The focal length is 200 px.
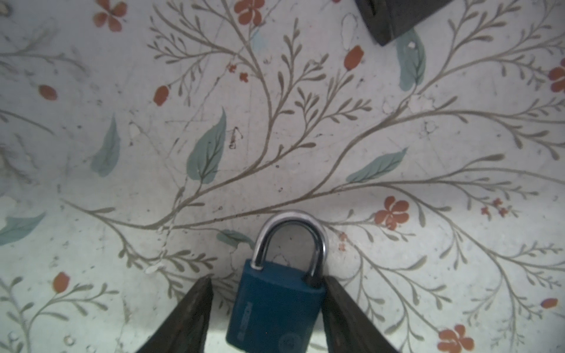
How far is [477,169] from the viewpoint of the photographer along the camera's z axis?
0.290 ft

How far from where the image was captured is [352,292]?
0.097 m

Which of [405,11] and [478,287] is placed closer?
[405,11]

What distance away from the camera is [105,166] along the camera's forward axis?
90mm

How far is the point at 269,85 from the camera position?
85 millimetres

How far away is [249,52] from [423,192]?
9.7 cm

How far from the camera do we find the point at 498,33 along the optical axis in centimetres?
8.1

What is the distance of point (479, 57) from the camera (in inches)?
3.23

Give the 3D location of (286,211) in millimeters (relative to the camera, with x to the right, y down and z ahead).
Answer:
(9, 16, 92)

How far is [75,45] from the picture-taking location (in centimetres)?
8.3

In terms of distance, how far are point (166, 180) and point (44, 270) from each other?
0.077m

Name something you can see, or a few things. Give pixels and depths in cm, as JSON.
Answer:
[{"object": "blue padlock", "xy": [275, 308], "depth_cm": 8.4}]

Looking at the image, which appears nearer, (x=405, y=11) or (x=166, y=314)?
(x=405, y=11)

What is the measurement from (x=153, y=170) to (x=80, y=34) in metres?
0.060

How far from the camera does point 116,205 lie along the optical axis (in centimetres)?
9.3

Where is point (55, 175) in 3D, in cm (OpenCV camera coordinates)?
(-9.7, 0.0, 9.1)

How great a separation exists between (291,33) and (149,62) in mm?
61
